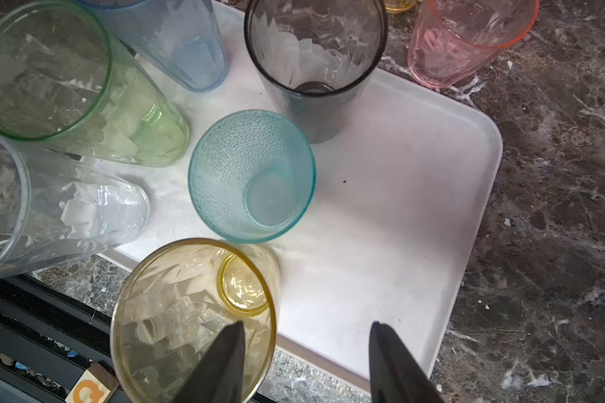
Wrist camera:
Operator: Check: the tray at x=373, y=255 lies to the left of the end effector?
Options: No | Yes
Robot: No
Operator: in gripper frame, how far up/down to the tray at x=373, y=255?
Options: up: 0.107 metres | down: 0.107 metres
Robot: down: 0.107 metres
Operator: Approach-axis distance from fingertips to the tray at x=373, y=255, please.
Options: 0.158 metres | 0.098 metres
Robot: 0.158 metres
